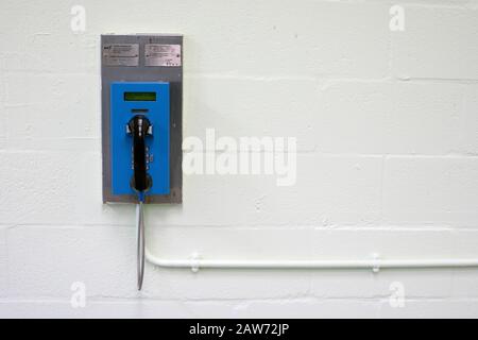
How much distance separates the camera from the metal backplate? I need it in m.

Approximately 1.51 m

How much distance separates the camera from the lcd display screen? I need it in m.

Approximately 1.47 m

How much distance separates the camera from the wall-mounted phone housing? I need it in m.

Approximately 1.45 m

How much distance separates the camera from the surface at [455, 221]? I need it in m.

Approximately 1.61 m

